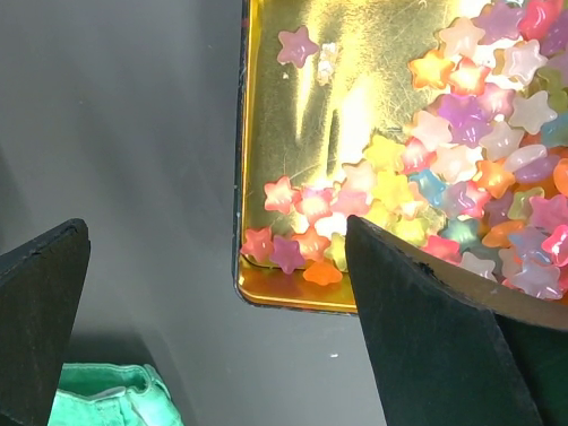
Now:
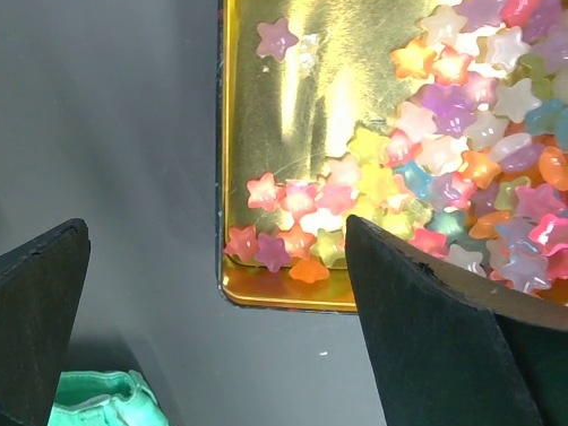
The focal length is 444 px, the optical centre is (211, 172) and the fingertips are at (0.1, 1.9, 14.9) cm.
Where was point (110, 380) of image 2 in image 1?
[125, 372]
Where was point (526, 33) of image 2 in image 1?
[544, 46]
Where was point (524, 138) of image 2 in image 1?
[539, 149]
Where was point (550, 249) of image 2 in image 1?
[562, 259]
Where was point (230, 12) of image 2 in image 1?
[252, 20]
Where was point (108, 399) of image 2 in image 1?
[123, 391]
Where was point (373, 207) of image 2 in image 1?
[387, 213]
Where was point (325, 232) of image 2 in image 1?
[339, 236]
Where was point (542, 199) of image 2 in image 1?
[556, 210]
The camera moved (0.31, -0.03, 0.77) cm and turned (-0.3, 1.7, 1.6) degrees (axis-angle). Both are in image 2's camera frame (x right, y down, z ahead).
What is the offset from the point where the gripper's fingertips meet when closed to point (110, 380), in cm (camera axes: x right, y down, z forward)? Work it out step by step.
Same point in image 1: (125, 372)
Lens distortion: small
With the camera's turn undone = (125, 372) rotated by (0.3, -1.7, -1.6) degrees = (117, 373)
Disparity in x = 117 − 110 = 7 px, too small to triangulate
Depth ≈ 25.1 cm
Right of the camera ≈ -5.8 cm
Down from the camera ≈ 11.9 cm
From the fingertips = (right, down, depth) − fingertips = (-5.8, 11.9, 25.1) − (0.1, 1.9, 14.9) = (-5.9, 10.0, 10.2) cm
Between the fingers? no
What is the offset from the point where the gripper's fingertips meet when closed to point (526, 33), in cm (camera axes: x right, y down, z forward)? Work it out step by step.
Same point in image 1: (544, 46)
Lens distortion: small
With the camera's turn undone = (544, 46) rotated by (0.3, -1.7, -1.6) degrees = (521, 37)
Disparity in x = 521 − 526 = -5 px, too small to triangulate
Depth ≈ 21.1 cm
Right of the camera ≈ 15.2 cm
Down from the camera ≈ -6.7 cm
From the fingertips = (right, down, depth) − fingertips = (15.2, -6.7, 21.1) − (0.1, 1.9, 14.9) = (15.1, -8.6, 6.2) cm
Between the fingers? no
